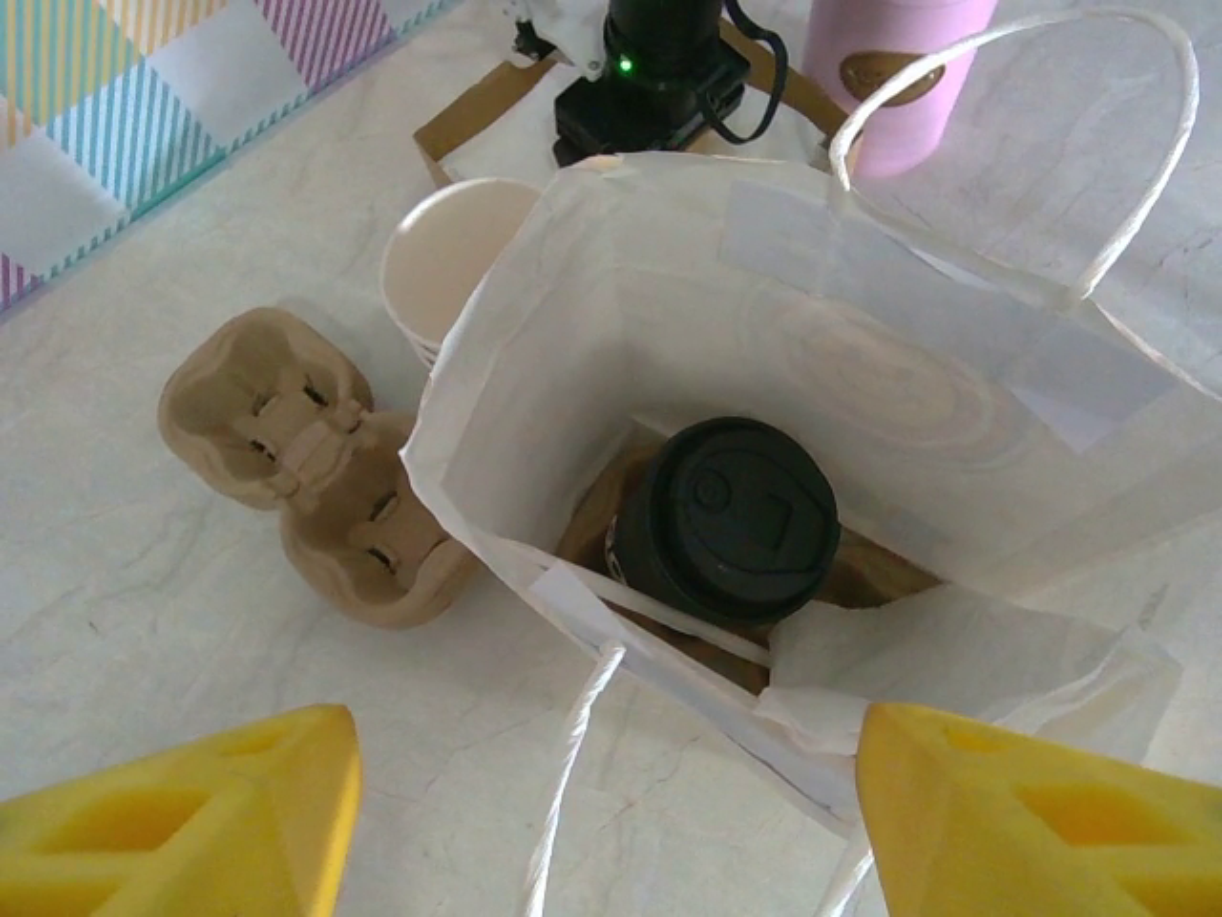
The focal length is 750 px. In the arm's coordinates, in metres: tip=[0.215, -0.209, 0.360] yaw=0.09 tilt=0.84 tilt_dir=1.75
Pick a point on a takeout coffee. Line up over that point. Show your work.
Takeout coffee: at (726, 522)
Going straight down, the gripper lands at: (667, 754)
Offset right in the picture ≈ 0.030 m
Offset up in the picture ≈ 0.086 m
Picture right, in the arm's axes = (cos(yaw), sin(yaw)) = (cos(0.09), sin(0.09)) = (0.996, 0.090)
Picture up, in the arm's axes = (-sin(yaw), cos(yaw)) = (-0.090, 0.996)
Move = offset right · picture right + offset up · picture up = 0.030 · (0.996, 0.090) + 0.086 · (-0.090, 0.996) = (0.022, 0.088) m
Goal = tip + move = (0.215, -0.209) + (0.022, 0.088) = (0.237, -0.121) m
Length of the move = √(0.022² + 0.088²) = 0.091 m
Already lined up (within 0.02 m)? 0.091 ≥ 0.02, so no
